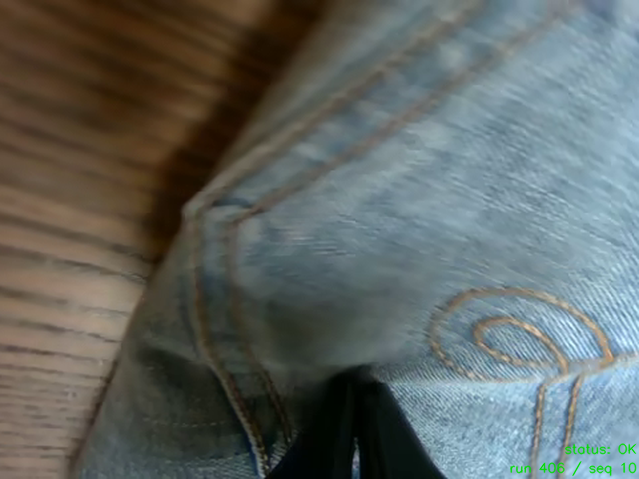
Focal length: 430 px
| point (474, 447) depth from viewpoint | 4.9 inches |
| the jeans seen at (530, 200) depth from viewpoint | 3.8 inches |
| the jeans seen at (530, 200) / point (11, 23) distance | 4.0 inches |
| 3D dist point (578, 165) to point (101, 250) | 4.2 inches |
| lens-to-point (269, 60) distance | 3.3 inches |
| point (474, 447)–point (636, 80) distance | 4.2 inches |
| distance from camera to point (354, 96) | 3.5 inches |
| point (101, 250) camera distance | 3.5 inches |
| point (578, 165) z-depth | 3.8 inches |
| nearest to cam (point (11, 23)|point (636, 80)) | point (11, 23) |
